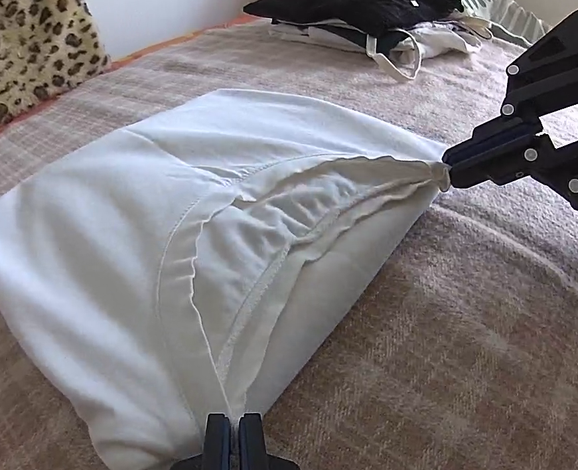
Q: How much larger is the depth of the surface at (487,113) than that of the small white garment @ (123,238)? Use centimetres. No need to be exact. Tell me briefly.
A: The surface at (487,113) is 17cm farther back.
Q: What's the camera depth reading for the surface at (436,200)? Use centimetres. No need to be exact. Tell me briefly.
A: Close to 23cm.
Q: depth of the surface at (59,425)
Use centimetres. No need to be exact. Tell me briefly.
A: About 13cm from the camera.
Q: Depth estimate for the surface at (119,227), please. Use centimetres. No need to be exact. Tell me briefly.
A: That's 17cm.
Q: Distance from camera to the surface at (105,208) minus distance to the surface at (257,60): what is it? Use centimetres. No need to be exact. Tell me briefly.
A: I'd say -26cm.
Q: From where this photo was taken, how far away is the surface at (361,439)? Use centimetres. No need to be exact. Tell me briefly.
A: Close to 13cm.
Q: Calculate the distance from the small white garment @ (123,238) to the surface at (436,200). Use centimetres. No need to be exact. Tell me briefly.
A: I get 17cm.
